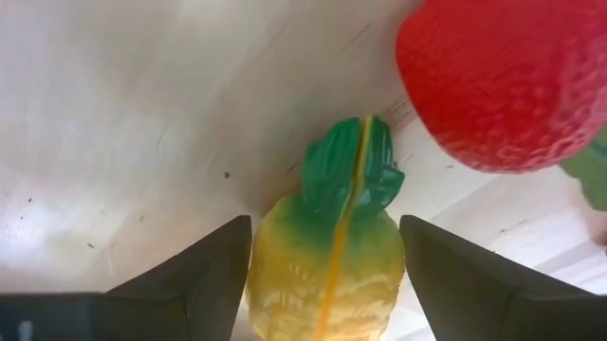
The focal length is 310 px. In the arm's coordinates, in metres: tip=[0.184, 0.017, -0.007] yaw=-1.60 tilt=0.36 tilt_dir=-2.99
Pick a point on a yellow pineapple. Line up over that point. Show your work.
Yellow pineapple: at (325, 248)
Spot straight below the gripper: (330, 224)
Gap right in the picture ≈ -0.004 m
Gap up in the picture ≈ 0.012 m (as if seen from straight overhead; perspective puts the point's pixel below the landing spot)
Picture right, in the arm's axes = (cos(yaw), sin(yaw)) = (cos(-1.60), sin(-1.60)) = (-0.029, -1.000)
Picture up, in the arm's axes = (-sin(yaw), cos(yaw)) = (1.000, -0.029)
Move = gap right · picture right + gap up · picture up = -0.004 · (-0.029, -1.000) + 0.012 · (1.000, -0.029) = (0.012, 0.004) m
New position = tip + move = (0.184, 0.017) + (0.012, 0.004) = (0.196, 0.021) m
Distance to move = √(0.012² + 0.004²) = 0.013 m
Lined up already (within 0.02 m)? 0.013 < 0.02, so yes
